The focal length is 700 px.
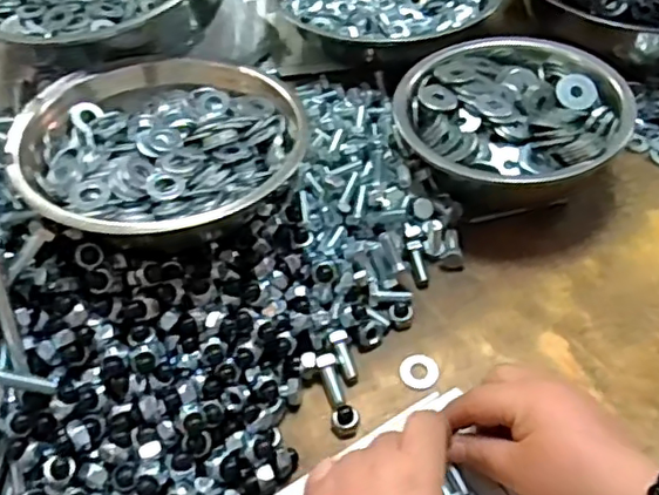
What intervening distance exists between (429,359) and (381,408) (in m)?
0.05

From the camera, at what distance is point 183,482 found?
39.4 cm

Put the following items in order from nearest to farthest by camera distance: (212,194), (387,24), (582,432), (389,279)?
(582,432), (212,194), (389,279), (387,24)

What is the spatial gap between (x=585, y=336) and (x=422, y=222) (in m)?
0.14

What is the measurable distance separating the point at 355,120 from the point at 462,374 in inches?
8.78

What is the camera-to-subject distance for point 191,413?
0.40m

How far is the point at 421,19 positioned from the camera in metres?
0.67

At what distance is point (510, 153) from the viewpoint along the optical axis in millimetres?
502

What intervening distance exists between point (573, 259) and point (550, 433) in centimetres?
20.3

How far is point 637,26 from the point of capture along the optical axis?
576mm

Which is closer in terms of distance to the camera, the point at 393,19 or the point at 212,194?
the point at 212,194

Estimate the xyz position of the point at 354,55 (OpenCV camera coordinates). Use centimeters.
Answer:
(2.3, -17.7, 63.7)

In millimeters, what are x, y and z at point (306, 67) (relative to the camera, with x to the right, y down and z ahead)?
(-22, -175, 673)

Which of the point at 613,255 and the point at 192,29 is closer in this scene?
the point at 613,255

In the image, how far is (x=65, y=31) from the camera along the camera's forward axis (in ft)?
1.74

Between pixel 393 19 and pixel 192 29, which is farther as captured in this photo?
pixel 393 19

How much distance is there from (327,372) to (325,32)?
1.082ft

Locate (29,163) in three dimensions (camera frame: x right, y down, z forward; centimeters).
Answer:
(-19.2, -5.4, 45.1)

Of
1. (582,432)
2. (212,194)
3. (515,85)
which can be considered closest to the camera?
(582,432)

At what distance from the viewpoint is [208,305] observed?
1.416 ft

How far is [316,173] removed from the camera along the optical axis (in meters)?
0.52

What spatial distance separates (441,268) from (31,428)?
286 millimetres

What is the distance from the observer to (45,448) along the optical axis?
399 millimetres
